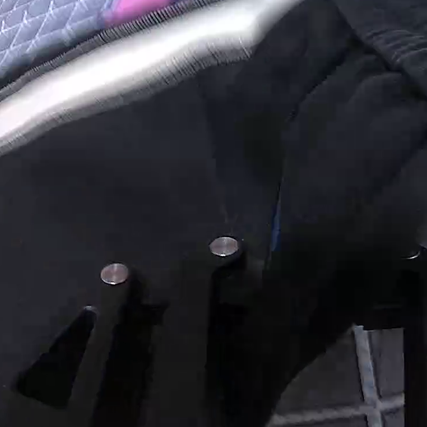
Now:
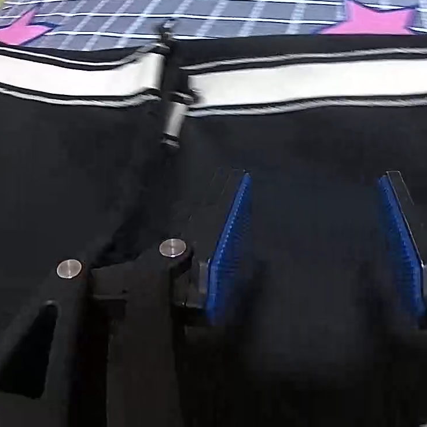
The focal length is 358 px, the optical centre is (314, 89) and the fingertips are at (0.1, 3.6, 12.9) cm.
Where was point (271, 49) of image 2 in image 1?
[14, 75]
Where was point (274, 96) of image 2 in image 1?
[21, 121]
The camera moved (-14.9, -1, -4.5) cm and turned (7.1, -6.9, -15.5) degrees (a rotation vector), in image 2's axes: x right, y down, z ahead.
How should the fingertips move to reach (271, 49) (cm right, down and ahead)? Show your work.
In image 1: (14, 75)
Lens distortion: too large to triangulate
Depth by eye ≈ 26.4 cm
Right of the camera = (x - centre x) * depth / focal length = (271 - 314) * 26.4 / 358 = -3.2 cm
Down from the camera = (y - centre y) * depth / focal length = (49 - 89) * 26.4 / 358 = -2.9 cm
Offset = (right, down, depth) - fingertips = (-3.2, -2.9, 26.4) - (0.1, 3.6, 12.9) = (-3.3, -6.5, 13.5) cm
Is that point where the fingertips would close? no
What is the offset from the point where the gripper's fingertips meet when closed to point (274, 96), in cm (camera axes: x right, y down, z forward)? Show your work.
In image 1: (21, 121)
Lens distortion: too large to triangulate
Depth by eye ≈ 24.2 cm
Right of the camera = (x - centre x) * depth / focal length = (274 - 314) * 24.2 / 358 = -2.7 cm
Down from the camera = (y - centre y) * depth / focal length = (96 - 89) * 24.2 / 358 = 0.5 cm
Offset = (right, down, depth) - fingertips = (-2.7, 0.5, 24.2) - (0.1, 3.6, 12.9) = (-2.8, -3.1, 11.3) cm
Is that point where the fingertips would close? no
